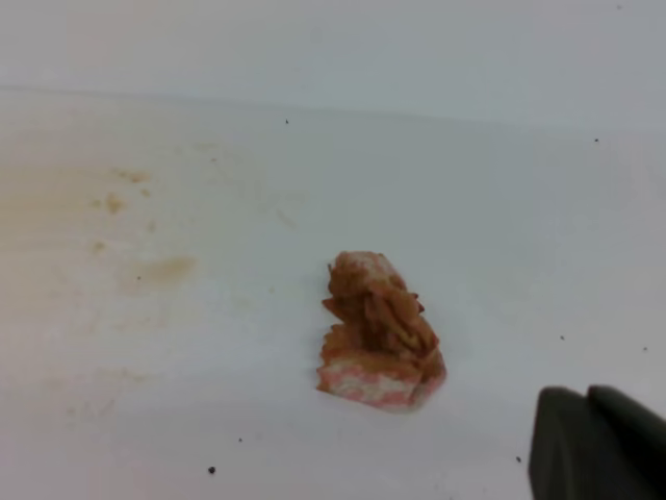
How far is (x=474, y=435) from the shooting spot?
0.31m

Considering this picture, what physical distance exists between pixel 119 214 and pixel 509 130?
360mm

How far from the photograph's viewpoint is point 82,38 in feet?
1.90

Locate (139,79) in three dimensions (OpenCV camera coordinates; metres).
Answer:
(-0.171, -0.177, 0.598)

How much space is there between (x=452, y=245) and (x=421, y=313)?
0.08m

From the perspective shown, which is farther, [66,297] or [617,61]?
[617,61]

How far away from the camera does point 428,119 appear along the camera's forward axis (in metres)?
0.60

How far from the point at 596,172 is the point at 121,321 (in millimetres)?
406

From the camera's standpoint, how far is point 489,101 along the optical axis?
1.987 ft

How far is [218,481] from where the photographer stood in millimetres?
282

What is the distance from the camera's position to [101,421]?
0.30m

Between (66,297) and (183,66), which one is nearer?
(66,297)

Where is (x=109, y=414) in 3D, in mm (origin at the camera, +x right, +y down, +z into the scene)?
(-102, 70, 307)

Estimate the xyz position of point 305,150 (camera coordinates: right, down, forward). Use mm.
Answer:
(-14, -99, 533)

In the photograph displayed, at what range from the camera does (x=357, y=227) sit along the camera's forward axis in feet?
1.47

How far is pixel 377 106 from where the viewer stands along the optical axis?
607mm

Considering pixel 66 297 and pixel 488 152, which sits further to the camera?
pixel 488 152

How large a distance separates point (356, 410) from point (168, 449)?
92mm

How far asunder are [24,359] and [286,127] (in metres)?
0.32

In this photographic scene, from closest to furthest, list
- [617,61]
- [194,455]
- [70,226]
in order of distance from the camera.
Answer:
[194,455] < [70,226] < [617,61]

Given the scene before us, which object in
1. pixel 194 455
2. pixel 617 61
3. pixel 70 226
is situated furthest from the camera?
pixel 617 61

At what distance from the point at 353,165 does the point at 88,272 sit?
230 millimetres

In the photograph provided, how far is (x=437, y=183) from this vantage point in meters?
0.51
